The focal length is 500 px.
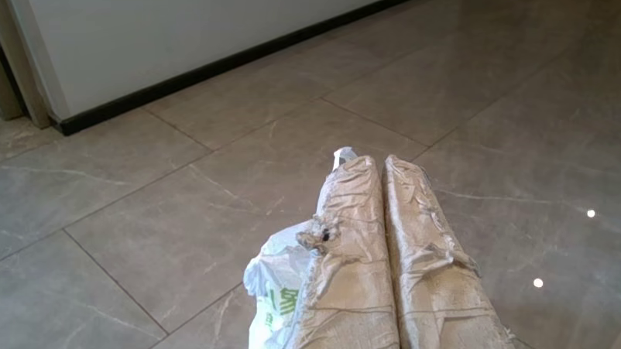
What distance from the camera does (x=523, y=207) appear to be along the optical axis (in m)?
1.15

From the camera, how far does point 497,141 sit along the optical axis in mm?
1379

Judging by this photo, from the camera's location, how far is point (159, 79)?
1.59 metres

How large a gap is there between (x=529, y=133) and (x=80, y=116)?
4.175ft

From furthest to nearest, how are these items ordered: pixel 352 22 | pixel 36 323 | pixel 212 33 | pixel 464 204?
pixel 352 22
pixel 212 33
pixel 464 204
pixel 36 323

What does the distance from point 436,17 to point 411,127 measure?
3.184 feet

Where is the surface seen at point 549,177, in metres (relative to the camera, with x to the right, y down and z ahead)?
(0.605, 0.008, 1.244)

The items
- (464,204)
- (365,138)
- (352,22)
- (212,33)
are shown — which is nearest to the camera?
(464,204)

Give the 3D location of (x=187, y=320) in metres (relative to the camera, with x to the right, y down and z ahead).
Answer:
(-0.224, 0.268, 0.913)

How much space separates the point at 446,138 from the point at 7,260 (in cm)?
110.3

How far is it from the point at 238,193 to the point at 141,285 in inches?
12.89

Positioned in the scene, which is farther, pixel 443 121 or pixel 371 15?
pixel 371 15

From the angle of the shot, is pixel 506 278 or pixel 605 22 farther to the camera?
pixel 605 22

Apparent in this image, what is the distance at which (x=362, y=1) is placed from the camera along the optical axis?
7.045 ft

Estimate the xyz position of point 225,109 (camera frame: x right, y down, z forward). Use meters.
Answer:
(-0.258, -0.195, 1.554)

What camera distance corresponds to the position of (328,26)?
205.5 cm

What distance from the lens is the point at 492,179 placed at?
4.059 ft

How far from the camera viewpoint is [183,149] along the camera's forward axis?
54.23 inches

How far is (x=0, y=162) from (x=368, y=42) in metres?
1.31

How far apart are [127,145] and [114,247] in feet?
1.36

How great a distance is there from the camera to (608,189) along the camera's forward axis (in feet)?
3.93

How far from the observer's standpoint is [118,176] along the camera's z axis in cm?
128.2

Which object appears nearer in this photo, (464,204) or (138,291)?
(138,291)
